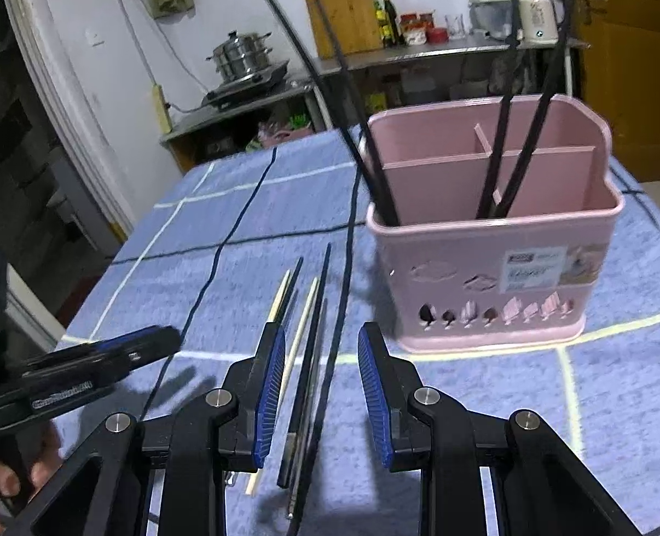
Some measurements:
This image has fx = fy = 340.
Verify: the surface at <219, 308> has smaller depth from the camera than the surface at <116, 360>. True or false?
false
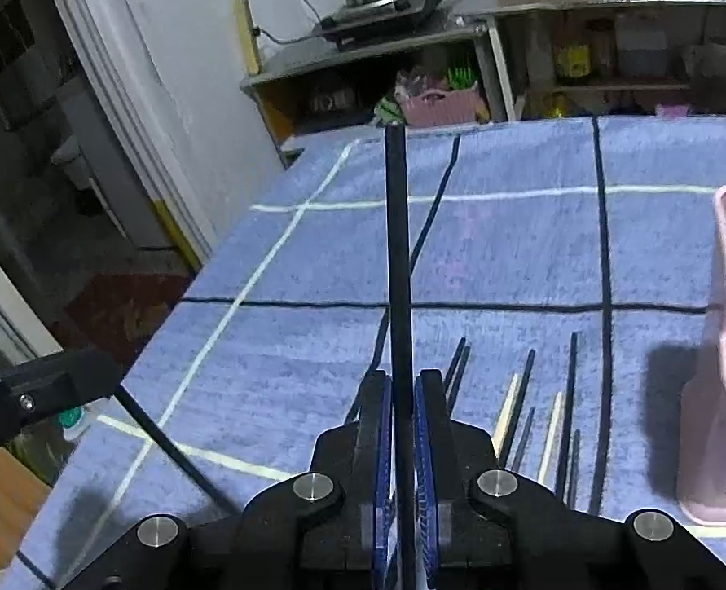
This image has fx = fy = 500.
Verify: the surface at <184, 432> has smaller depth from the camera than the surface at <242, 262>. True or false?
true
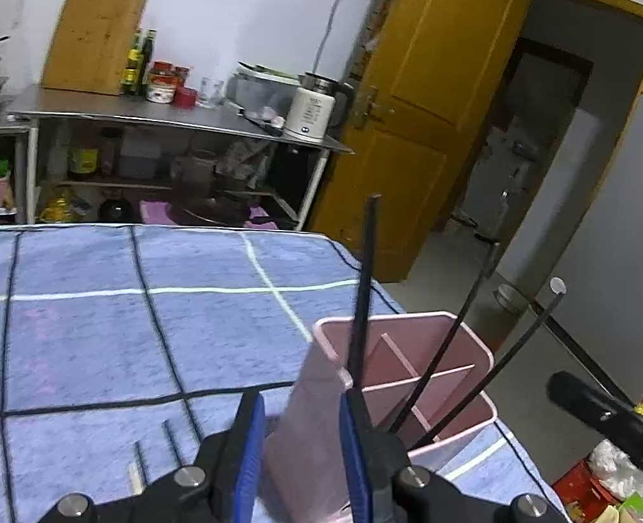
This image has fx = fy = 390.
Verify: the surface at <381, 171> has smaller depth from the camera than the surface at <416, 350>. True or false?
false
